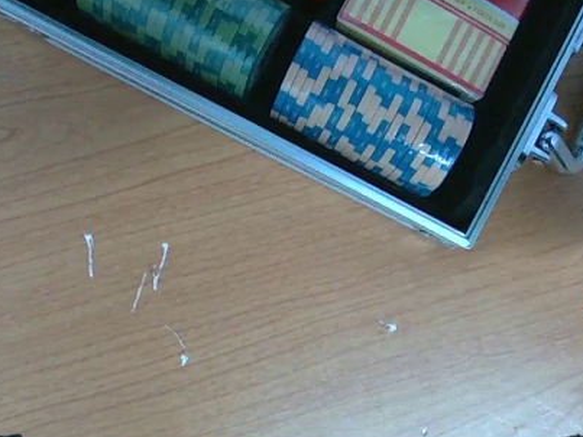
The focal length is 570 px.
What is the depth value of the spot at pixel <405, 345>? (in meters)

0.248 m

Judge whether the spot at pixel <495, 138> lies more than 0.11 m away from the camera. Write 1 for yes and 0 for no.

1

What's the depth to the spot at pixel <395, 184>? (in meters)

0.229 m

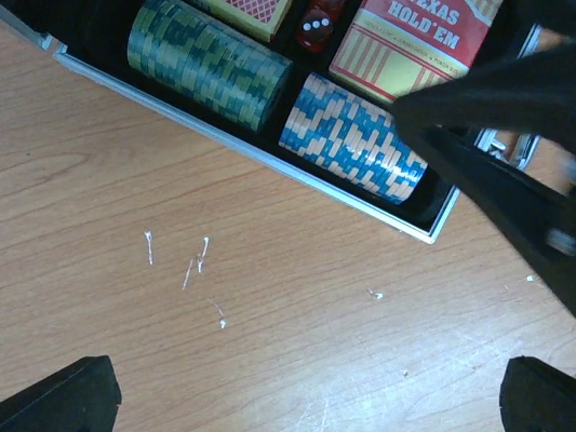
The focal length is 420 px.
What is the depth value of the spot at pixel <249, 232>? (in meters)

0.241 m

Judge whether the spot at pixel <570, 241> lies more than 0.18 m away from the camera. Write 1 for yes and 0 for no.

0

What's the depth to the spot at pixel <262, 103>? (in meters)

0.198 m

